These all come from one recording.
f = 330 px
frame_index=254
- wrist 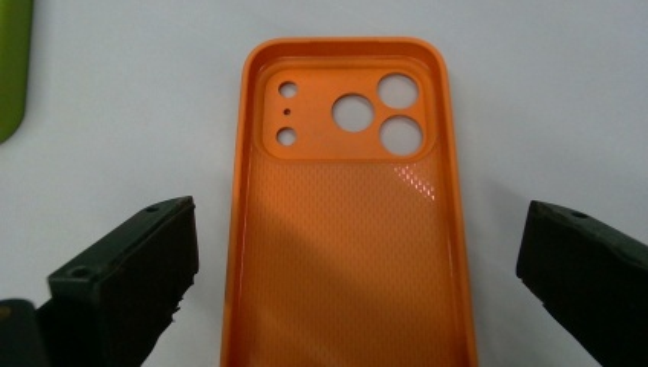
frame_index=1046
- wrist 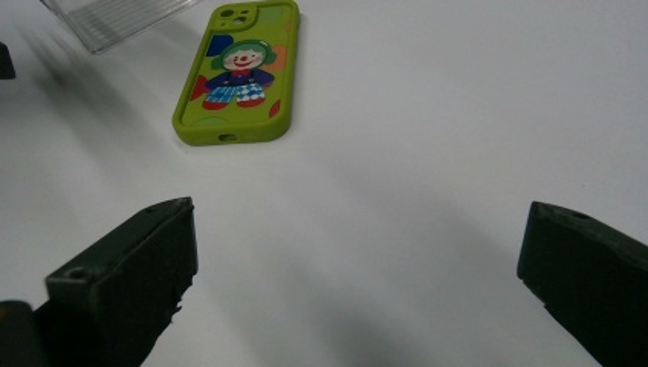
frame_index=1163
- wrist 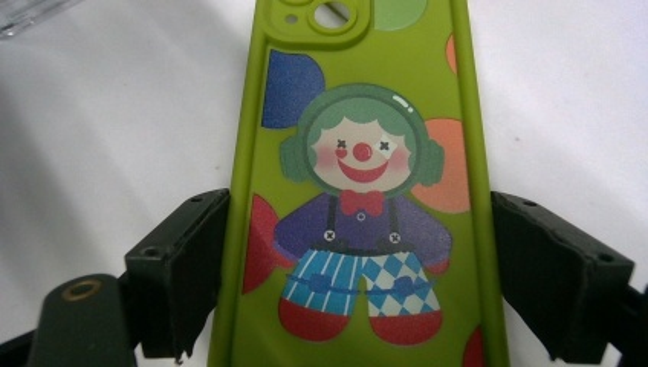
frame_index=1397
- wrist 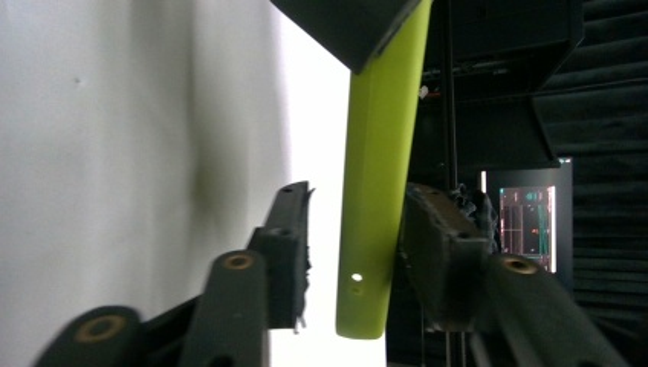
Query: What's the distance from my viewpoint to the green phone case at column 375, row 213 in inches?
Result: 3 inches
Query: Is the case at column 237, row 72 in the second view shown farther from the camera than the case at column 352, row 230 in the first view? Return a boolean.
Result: true
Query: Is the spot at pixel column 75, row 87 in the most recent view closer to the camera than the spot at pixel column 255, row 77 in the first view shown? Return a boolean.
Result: true
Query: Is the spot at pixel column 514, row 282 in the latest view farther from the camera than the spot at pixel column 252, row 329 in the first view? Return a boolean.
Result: false
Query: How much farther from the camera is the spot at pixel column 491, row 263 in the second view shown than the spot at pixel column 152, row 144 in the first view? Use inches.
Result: 1 inch
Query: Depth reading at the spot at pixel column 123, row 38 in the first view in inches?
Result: 6 inches
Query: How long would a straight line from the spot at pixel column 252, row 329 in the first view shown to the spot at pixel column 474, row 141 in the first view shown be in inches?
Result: 4 inches
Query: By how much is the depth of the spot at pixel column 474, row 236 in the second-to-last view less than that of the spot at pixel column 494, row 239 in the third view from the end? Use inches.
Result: 3 inches
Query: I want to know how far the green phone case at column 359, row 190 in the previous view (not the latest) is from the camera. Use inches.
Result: 3 inches
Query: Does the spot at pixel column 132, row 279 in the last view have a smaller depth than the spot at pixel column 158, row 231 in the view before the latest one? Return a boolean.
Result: false
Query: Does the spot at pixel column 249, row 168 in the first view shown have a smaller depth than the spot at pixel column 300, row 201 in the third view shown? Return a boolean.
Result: false
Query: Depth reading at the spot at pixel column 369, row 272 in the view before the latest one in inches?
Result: 3 inches
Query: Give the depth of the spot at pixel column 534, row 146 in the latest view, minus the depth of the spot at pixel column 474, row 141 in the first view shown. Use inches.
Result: 49 inches
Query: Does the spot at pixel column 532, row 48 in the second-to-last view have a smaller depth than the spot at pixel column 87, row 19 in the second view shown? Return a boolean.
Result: true
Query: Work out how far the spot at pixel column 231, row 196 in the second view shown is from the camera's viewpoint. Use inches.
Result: 7 inches
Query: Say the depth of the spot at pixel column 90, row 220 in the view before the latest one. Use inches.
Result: 4 inches
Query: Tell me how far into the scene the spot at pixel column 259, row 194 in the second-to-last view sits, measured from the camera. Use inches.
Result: 3 inches
